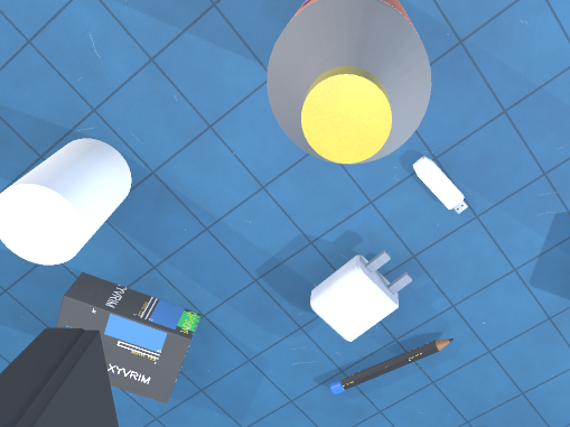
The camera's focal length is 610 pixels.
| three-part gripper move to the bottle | Left: 0.4in, up: 1.1in, forward: 4.7in |
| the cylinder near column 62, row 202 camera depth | 12.2in |
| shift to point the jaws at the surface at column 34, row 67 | Left: 7.7in, up: 0.4in |
